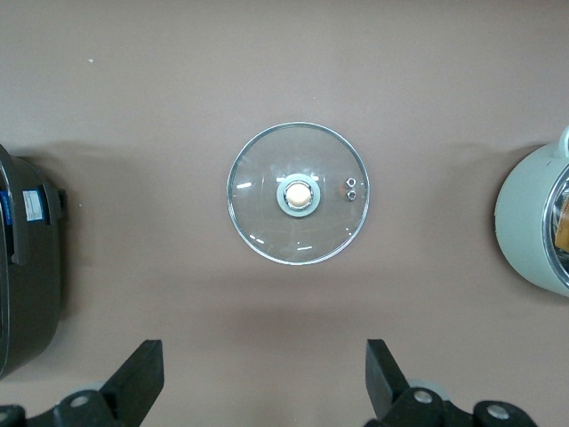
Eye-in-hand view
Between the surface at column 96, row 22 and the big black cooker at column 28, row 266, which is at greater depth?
the surface at column 96, row 22
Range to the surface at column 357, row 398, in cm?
60.9 cm
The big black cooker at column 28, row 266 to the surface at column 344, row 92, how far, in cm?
54.9 cm
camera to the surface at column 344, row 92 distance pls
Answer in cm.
57.0 cm
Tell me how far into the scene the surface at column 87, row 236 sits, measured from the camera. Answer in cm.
60.3 cm
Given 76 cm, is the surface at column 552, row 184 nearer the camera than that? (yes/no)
yes
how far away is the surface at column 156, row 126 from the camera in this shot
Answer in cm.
58.4 cm
